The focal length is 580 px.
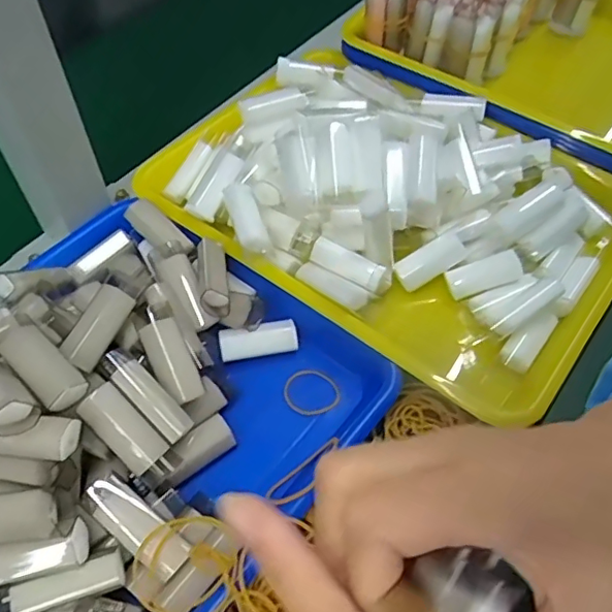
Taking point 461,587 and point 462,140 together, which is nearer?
point 461,587

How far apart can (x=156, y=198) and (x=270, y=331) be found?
13.7 centimetres

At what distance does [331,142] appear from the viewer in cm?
40.3

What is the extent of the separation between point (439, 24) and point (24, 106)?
1.079ft

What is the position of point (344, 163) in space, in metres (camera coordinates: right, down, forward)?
(0.026, -0.097, 0.399)

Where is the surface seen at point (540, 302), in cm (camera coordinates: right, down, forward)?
(15.1, -0.2, 37.1)

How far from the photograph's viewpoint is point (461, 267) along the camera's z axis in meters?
0.399

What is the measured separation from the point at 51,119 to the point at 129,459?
20.7 centimetres

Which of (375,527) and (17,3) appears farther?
(17,3)

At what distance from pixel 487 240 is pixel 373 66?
8.02 inches

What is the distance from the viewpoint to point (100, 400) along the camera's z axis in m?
0.304

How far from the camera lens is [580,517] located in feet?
0.575

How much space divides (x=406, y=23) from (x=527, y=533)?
450 mm

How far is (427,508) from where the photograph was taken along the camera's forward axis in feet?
0.551

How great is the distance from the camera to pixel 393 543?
165 millimetres

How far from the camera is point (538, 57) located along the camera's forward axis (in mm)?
609

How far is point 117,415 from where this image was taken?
0.305 m

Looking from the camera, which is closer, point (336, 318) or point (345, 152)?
point (336, 318)

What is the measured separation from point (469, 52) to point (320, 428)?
334 mm

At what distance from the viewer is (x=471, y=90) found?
0.482 meters

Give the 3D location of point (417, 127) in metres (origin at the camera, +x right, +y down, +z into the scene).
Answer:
(0.083, -0.131, 0.433)

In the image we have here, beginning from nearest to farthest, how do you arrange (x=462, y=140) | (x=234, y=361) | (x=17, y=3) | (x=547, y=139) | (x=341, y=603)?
(x=341, y=603)
(x=17, y=3)
(x=234, y=361)
(x=462, y=140)
(x=547, y=139)

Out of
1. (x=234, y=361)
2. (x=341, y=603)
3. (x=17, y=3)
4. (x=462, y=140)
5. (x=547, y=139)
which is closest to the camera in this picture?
(x=341, y=603)
